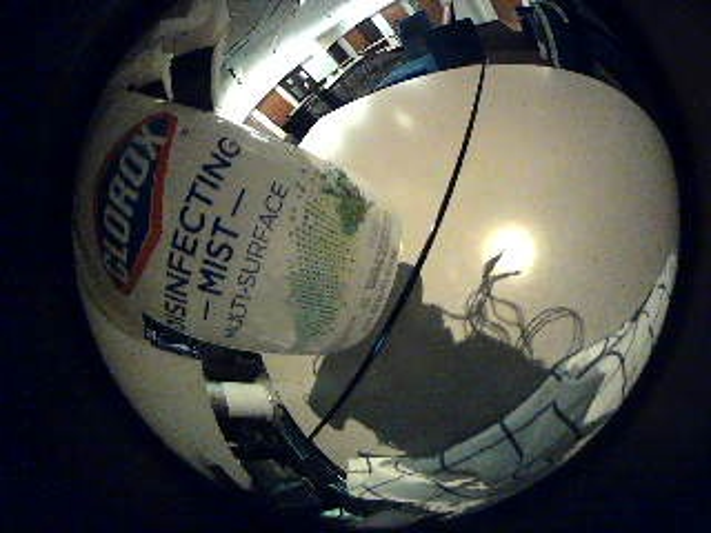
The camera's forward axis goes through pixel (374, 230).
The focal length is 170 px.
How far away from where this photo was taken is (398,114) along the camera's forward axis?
374 millimetres

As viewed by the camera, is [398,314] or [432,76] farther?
[432,76]

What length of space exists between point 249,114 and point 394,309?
14.876 feet

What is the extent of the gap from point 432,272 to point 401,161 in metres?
0.20

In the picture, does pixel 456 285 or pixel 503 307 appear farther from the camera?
pixel 456 285

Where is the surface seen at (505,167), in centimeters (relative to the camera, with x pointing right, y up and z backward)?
(15.8, 7.1, -16.5)

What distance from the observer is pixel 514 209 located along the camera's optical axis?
0.466 ft

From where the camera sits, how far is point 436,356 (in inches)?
4.88

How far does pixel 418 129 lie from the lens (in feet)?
0.97

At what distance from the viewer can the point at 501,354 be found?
0.09 meters

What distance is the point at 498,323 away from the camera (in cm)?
10.9

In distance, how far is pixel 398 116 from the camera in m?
0.37

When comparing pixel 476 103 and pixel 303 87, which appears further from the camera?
pixel 303 87

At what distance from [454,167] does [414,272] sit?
14.7 cm

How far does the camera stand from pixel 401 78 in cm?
134.3

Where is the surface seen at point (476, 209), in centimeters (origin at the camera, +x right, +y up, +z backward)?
(11.2, 1.7, -16.8)

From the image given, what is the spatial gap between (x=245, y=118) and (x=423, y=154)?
439.0 cm

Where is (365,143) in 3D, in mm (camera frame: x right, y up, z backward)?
(-27, 209, -398)

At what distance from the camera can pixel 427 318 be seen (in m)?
0.15

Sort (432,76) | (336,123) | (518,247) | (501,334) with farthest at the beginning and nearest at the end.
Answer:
1. (336,123)
2. (432,76)
3. (518,247)
4. (501,334)

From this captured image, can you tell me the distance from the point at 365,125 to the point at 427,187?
35.6 centimetres

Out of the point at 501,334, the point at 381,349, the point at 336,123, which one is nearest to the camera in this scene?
the point at 501,334

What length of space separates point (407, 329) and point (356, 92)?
13.796ft
